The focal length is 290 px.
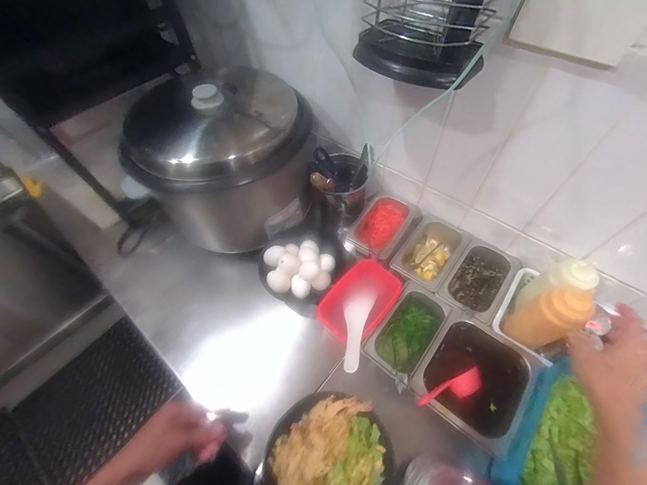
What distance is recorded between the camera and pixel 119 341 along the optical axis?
4.824 ft

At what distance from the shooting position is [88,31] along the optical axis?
0.47m

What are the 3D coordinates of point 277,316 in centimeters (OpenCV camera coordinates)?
(-10.7, 17.1, 67.3)

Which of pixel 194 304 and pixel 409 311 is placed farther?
pixel 194 304

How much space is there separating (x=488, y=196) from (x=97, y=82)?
2.626ft

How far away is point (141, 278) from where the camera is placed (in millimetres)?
698

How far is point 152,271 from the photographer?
2.326 ft

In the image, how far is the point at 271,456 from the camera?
42.9cm

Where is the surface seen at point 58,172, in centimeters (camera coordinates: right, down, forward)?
(-58.2, -15.4, 63.6)

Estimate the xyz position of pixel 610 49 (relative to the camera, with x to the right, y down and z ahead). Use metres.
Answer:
(0.310, -0.209, 0.314)

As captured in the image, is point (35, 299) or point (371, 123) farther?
point (35, 299)

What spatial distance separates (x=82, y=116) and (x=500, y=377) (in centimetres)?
93.0

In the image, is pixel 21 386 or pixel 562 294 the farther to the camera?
pixel 21 386

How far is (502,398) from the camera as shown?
1.506 feet

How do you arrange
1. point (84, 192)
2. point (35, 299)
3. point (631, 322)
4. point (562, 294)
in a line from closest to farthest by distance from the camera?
point (631, 322)
point (562, 294)
point (84, 192)
point (35, 299)

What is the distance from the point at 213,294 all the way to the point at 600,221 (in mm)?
731

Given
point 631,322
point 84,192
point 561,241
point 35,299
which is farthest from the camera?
point 35,299

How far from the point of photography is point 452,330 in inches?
20.39

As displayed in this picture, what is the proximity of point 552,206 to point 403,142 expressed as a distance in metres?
0.28

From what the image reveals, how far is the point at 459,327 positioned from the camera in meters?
0.51

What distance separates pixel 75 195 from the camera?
0.73 m

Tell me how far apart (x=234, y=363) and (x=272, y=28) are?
29.01 inches

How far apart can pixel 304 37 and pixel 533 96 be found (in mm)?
420
